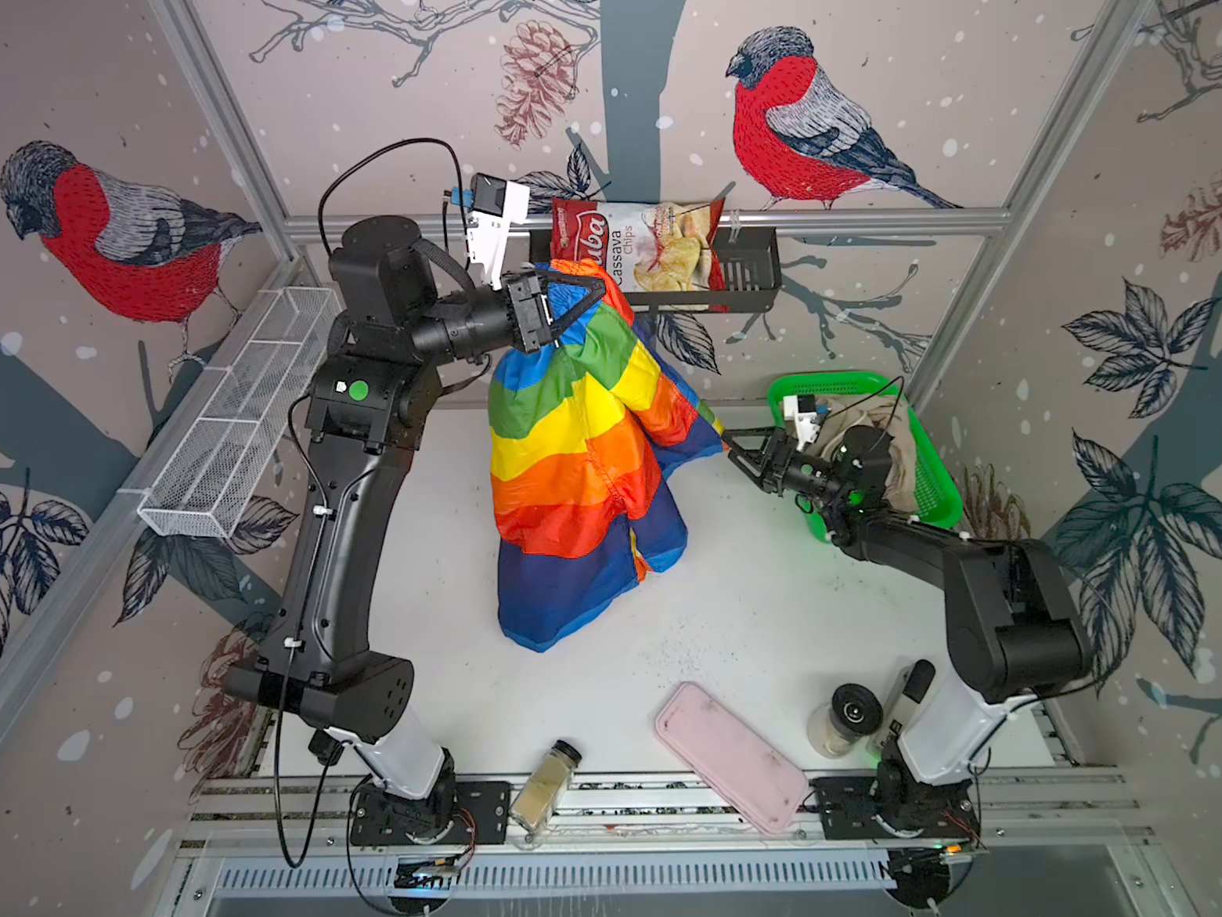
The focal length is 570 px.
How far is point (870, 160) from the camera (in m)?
0.921
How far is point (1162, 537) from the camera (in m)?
0.707
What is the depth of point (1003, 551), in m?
0.540
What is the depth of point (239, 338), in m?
0.838
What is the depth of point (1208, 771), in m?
0.658
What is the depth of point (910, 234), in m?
1.006
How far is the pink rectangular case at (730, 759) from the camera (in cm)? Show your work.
Actual size: about 8.6 cm
Edges: (708, 783), (751, 735)
Apparent size = sqrt((751 - 708)^2 + (783 - 735)^2) = 64 px
Distance = focal length * actual size / apparent size = 570 * 8.6 / 64 = 76.6 cm
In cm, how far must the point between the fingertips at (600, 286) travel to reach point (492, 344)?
12.3
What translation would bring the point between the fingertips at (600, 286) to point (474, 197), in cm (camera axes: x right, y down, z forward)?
-10.4, -5.4, -7.2
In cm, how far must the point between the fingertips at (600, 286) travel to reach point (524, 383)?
13.8
